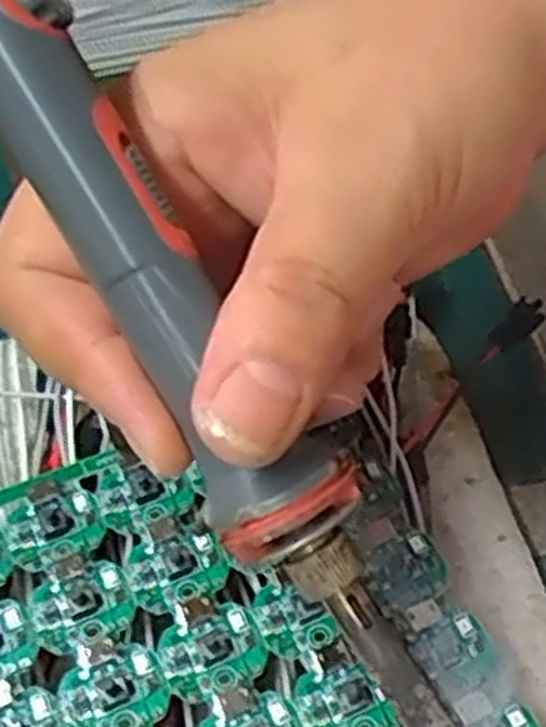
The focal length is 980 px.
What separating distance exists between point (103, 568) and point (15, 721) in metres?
0.037

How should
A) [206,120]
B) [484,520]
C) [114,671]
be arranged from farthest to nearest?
[484,520] > [114,671] > [206,120]

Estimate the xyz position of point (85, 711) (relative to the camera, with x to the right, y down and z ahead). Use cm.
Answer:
(-3.8, 7.1, 19.9)

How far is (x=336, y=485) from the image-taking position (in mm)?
165

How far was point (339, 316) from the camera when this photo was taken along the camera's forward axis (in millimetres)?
159

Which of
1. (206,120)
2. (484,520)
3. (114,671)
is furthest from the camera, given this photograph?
(484,520)

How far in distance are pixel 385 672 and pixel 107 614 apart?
0.068 m

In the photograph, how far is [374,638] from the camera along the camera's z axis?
0.572 ft

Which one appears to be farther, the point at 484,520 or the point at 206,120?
the point at 484,520

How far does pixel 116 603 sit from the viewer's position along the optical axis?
21.5 centimetres

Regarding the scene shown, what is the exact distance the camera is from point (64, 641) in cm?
21.0

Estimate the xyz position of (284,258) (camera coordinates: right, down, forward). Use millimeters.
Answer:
(2, -16, 159)

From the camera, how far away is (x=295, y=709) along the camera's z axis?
0.642 ft

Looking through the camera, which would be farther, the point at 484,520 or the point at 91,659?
the point at 484,520

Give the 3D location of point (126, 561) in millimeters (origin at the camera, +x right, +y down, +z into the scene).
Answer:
(-32, 45, 221)

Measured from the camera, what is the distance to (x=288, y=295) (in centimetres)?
15.7

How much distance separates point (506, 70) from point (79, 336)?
8.9cm

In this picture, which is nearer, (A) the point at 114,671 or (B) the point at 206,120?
(B) the point at 206,120

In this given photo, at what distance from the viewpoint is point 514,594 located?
22.7cm

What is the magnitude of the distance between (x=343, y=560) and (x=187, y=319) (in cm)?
5.0

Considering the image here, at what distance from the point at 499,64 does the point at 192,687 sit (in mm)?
135

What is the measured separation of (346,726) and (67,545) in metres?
0.076

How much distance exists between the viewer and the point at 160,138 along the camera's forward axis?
0.178 metres
